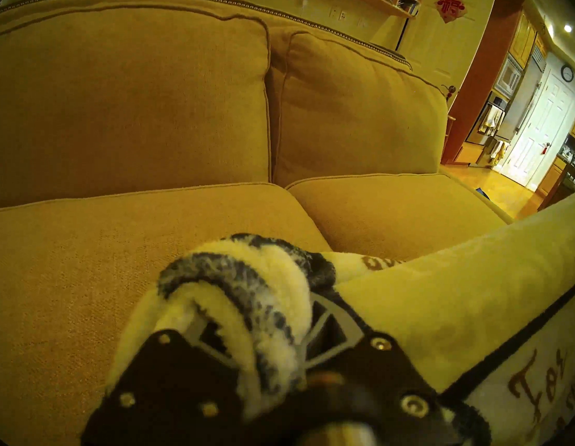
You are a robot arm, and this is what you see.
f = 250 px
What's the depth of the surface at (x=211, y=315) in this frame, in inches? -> 3.3 in
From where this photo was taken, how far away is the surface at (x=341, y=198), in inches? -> 17.5 in
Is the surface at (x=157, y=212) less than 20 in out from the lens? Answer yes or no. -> yes
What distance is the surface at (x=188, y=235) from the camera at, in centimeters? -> 26.2 cm
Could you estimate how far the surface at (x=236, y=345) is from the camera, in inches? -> 3.0 in
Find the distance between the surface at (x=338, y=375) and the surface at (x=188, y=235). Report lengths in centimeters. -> 23.1 cm
